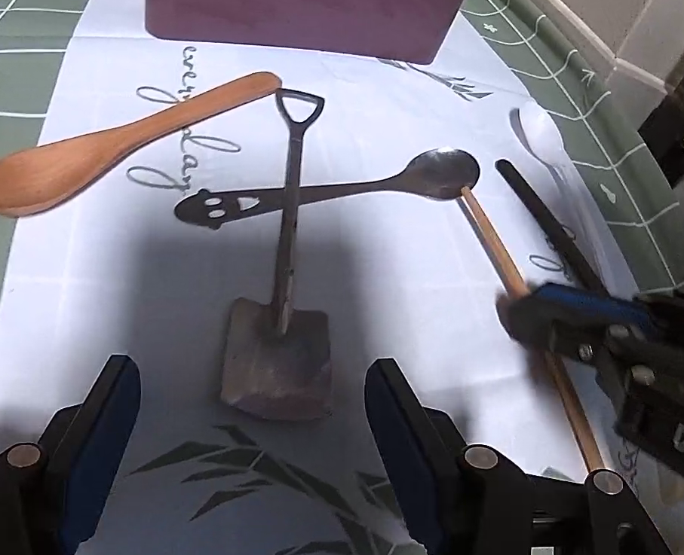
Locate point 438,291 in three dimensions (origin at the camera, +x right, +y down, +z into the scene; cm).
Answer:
(3.7, 0.5, 17.5)

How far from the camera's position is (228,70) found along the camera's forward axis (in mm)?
207

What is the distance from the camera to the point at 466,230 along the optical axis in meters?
0.199

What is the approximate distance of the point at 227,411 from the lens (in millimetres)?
125

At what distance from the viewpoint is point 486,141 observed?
0.244 meters

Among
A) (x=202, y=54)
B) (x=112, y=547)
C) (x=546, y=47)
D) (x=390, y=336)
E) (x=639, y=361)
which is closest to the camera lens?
(x=112, y=547)

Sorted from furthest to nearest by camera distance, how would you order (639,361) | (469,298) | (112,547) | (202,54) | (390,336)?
(202,54) > (469,298) > (390,336) > (639,361) > (112,547)

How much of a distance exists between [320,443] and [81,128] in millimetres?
151

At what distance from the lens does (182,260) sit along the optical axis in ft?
0.478

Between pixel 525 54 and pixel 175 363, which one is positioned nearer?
pixel 175 363

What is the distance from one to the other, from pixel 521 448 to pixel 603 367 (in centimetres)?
4.1

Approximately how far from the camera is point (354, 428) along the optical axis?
13.6 cm

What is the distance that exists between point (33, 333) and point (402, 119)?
0.194m

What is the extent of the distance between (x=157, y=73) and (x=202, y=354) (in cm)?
14.0

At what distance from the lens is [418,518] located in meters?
0.079

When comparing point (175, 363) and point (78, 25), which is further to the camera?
point (78, 25)

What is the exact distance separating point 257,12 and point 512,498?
23.1cm

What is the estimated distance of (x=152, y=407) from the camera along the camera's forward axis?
118 millimetres

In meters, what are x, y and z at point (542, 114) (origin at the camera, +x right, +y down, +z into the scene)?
(0.131, -0.098, 0.262)

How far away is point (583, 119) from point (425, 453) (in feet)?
1.049

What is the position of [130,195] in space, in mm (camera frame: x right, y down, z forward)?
(-75, -29, 152)

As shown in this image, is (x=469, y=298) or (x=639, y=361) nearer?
(x=639, y=361)

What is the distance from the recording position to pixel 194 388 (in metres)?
0.125
